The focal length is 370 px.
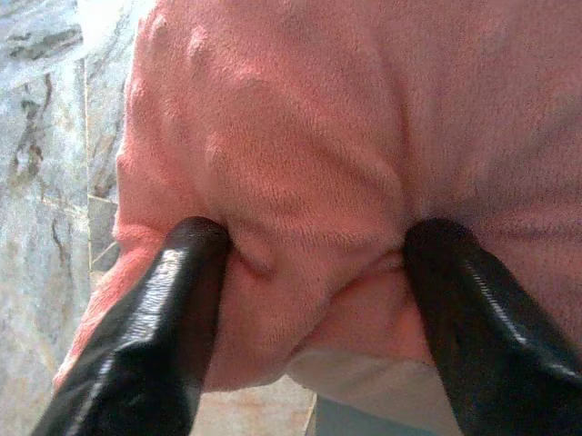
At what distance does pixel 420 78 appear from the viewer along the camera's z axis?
0.260 feet

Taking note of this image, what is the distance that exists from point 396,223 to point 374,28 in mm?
44

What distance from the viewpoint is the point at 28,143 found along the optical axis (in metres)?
0.671

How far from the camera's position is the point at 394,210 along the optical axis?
0.087 m

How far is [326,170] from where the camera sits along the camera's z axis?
0.081 m

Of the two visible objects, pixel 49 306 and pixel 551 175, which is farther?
pixel 49 306

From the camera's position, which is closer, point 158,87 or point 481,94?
point 481,94

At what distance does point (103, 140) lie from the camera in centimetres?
62.9

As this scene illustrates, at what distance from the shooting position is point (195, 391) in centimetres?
7.3

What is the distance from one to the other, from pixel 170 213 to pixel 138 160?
0.067ft

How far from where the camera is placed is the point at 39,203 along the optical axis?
0.607 m

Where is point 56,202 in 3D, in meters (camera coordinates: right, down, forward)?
(-0.390, -0.028, 0.600)

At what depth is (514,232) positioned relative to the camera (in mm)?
88

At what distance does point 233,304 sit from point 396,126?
2.22 inches

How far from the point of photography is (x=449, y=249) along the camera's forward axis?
0.267 feet

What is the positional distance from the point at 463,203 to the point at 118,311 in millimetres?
77

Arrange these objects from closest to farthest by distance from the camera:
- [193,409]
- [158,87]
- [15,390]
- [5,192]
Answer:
[193,409] < [158,87] < [15,390] < [5,192]

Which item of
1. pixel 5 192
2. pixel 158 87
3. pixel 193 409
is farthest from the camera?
pixel 5 192

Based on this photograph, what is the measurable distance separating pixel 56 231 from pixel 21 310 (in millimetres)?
123

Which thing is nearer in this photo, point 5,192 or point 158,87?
point 158,87

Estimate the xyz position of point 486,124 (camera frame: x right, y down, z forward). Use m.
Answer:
(0.041, -0.021, 0.081)

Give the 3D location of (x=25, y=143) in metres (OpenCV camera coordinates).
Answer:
(-0.495, -0.138, 0.673)

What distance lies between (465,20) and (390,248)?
0.052 metres
